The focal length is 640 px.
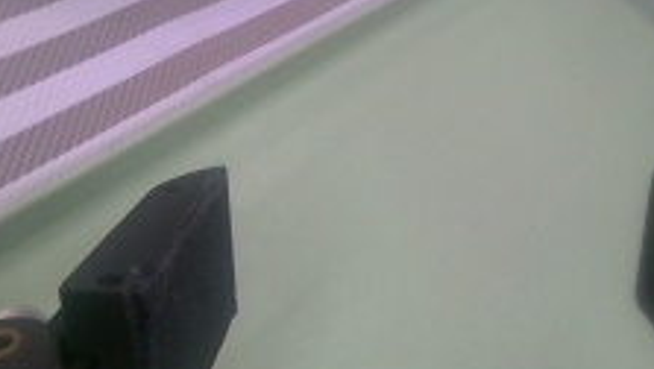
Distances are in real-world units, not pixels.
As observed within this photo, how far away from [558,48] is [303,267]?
175mm

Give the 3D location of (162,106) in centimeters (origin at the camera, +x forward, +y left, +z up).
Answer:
(18.8, 4.7, 2.2)

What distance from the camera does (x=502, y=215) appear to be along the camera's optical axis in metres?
0.207

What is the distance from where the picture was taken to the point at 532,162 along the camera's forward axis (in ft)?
0.748

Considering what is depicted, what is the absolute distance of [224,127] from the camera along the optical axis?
0.611 ft

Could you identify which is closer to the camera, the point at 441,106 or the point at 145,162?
the point at 145,162

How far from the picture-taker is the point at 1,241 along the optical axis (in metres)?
0.142

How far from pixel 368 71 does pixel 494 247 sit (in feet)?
0.246

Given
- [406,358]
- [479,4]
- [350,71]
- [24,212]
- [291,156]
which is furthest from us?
[479,4]

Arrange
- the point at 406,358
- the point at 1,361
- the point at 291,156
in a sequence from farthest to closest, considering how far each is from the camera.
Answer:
the point at 291,156, the point at 406,358, the point at 1,361

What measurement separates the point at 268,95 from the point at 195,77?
2.3 cm

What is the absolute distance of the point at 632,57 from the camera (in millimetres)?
299

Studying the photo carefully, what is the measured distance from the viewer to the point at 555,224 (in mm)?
214

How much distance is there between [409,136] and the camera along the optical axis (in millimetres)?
212

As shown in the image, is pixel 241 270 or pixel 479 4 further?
pixel 479 4

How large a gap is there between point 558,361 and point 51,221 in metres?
0.142

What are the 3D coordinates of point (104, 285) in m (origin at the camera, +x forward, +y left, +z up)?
(0.070, 0.024, -0.011)

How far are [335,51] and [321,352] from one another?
0.107 meters

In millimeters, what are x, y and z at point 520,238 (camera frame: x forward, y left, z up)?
(204, -64, -18)

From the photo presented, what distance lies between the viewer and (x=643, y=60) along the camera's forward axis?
0.302 m

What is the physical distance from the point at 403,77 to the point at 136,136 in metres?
0.103

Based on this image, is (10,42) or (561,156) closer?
(10,42)

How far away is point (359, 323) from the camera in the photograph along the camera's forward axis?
166 mm
